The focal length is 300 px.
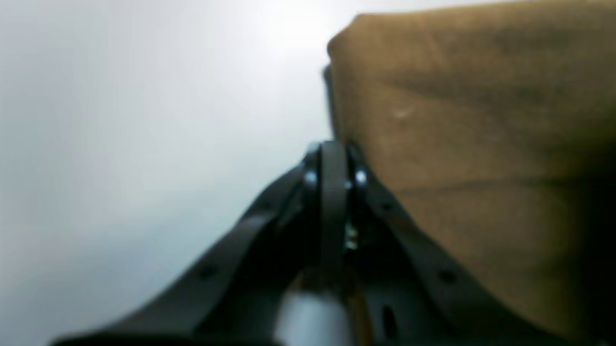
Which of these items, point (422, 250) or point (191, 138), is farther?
point (191, 138)

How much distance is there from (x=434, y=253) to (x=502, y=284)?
0.268ft

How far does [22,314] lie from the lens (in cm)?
10.6

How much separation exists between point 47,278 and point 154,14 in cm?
10.1

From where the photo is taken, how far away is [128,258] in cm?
10.8

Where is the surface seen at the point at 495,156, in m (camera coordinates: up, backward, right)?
(0.007, -0.124, 0.080)

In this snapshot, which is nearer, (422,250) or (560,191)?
(422,250)

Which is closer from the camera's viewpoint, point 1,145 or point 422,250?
point 422,250

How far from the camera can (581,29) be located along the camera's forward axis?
120mm

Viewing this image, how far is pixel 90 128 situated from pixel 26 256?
0.160 feet

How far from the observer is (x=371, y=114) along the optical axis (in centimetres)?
12.0

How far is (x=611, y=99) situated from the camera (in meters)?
0.12

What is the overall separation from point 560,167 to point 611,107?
1.34 inches

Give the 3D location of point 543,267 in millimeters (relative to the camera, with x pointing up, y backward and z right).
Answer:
(-40, -121, 101)

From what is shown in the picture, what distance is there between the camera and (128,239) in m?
0.11

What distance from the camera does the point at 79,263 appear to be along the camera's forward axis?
108mm

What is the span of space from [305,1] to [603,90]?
5.23 inches

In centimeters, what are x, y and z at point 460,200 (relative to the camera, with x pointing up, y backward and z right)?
(-1.2, -12.3, 6.5)

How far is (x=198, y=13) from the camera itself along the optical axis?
0.12 metres

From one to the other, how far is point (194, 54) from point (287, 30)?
3.6cm

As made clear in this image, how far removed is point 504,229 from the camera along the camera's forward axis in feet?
0.40
